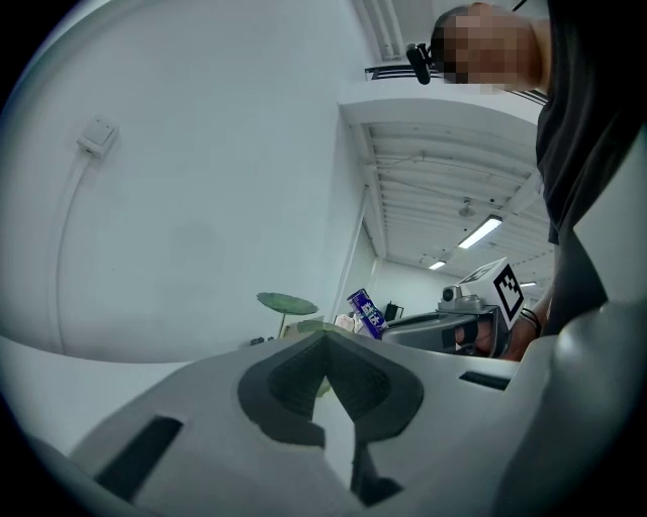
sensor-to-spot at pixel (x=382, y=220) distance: 295.4 centimetres.
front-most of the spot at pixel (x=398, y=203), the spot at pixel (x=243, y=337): The spot at pixel (x=243, y=337).
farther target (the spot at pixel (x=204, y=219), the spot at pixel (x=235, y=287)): The spot at pixel (x=235, y=287).
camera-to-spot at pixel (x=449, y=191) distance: 163.3 centimetres.
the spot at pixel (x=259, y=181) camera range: 57.6 centimetres.
